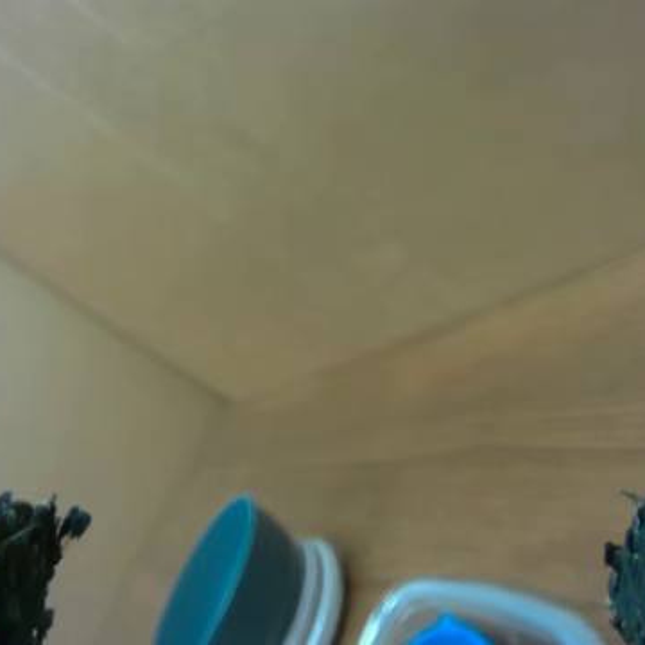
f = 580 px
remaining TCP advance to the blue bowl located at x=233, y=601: 9.2 in
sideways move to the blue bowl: Left: 3.4 in
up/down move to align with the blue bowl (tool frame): Down: 11.8 in
